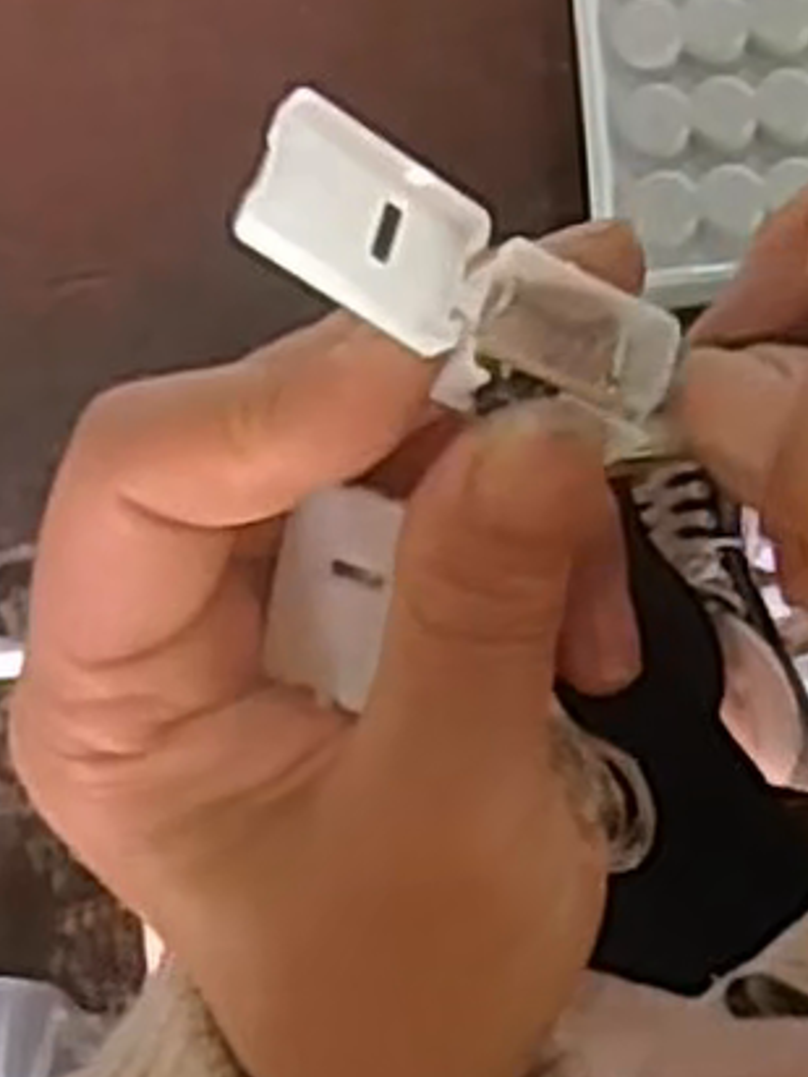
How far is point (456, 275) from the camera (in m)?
0.20
